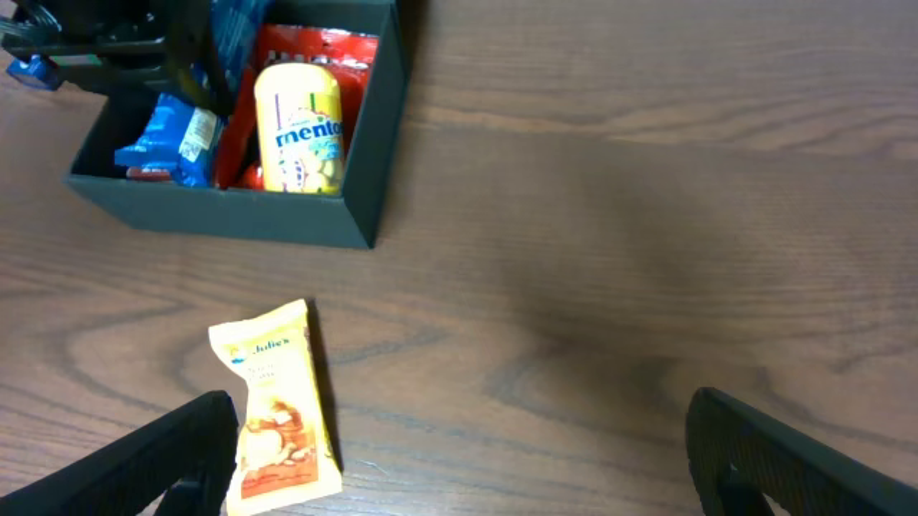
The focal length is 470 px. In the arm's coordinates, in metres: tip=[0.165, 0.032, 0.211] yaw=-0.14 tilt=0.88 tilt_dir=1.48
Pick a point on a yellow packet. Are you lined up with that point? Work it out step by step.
Yellow packet: pixel (289, 473)
Spot straight below the gripper: (478, 462)
Gap right in the picture ≈ -0.115 m
Gap up in the picture ≈ -0.008 m
Picture right, in the arm's axes = (cos(yaw), sin(yaw)) = (cos(-0.14), sin(-0.14)) = (0.990, -0.140)
Picture up, in the arm's axes = (-sin(yaw), cos(yaw)) = (0.140, 0.990)
Move = gap right × picture right + gap up × picture up = -0.115 × (0.990, -0.140) + (-0.008) × (0.140, 0.990) = (-0.115, 0.008) m
New position = tip + move = (0.165, 0.032) + (-0.115, 0.008) = (0.050, 0.040) m
Distance to move = √((-0.115)² + 0.008²) = 0.115 m
Lined up (within 0.02 m)? 0.115 ≥ 0.02, so no
